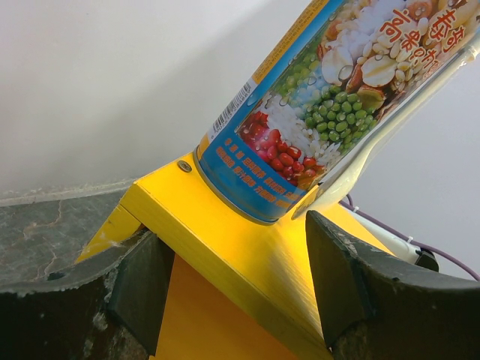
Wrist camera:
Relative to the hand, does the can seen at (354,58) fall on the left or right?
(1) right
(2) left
(1) right
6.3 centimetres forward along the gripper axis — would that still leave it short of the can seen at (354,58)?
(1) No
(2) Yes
(1) No
